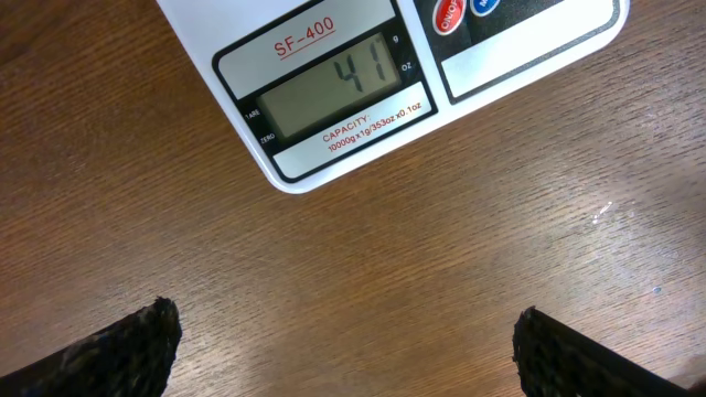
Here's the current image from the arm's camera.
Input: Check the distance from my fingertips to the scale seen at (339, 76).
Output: 8.8 centimeters
